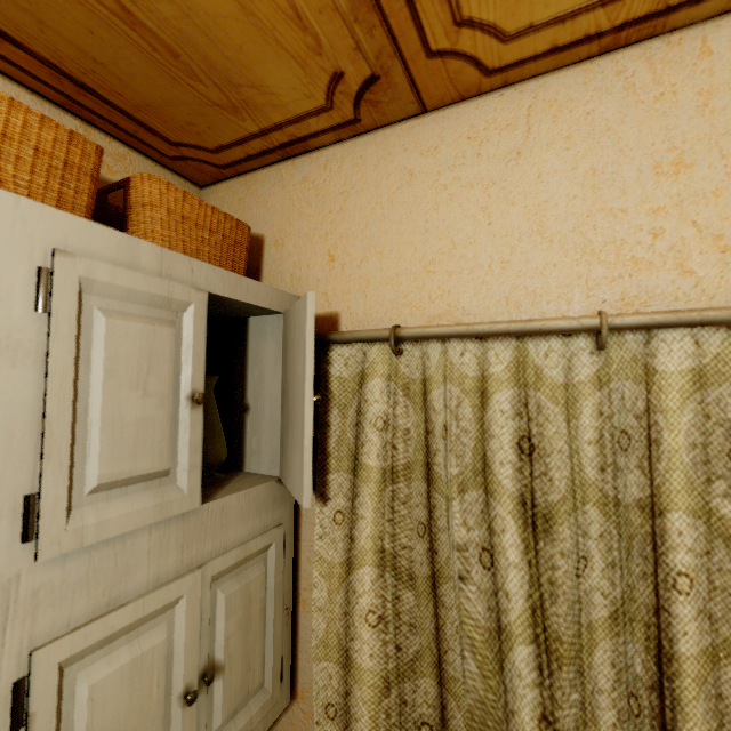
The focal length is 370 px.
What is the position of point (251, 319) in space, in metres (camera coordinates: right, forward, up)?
(-0.33, 1.06, 0.13)

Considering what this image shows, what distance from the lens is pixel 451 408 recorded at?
75 centimetres

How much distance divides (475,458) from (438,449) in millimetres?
119

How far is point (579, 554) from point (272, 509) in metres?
0.69

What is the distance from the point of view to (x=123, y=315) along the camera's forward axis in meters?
0.62

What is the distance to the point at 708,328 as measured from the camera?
1.95 feet

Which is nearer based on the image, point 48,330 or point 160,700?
point 48,330

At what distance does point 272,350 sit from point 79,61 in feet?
2.49

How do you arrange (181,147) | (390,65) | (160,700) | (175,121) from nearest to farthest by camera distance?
(160,700) < (390,65) < (175,121) < (181,147)

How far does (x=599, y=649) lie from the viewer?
2.23 ft

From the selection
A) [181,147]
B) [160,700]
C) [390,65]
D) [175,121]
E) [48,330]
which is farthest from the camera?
[181,147]

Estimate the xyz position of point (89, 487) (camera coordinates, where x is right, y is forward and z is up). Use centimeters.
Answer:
(-43, 57, -19)

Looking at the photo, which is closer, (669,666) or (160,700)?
(669,666)

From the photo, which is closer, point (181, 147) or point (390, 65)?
point (390, 65)

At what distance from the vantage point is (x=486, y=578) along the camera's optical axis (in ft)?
2.27

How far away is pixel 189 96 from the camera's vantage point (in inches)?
35.5

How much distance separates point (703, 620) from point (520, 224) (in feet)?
2.61

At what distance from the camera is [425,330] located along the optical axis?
2.54ft

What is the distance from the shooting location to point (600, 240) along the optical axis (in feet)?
2.49

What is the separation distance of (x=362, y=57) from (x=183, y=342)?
72cm

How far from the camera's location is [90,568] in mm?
568

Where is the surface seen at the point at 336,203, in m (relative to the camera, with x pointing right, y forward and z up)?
(-0.08, 1.06, 0.47)

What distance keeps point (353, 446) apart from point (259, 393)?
0.33 meters
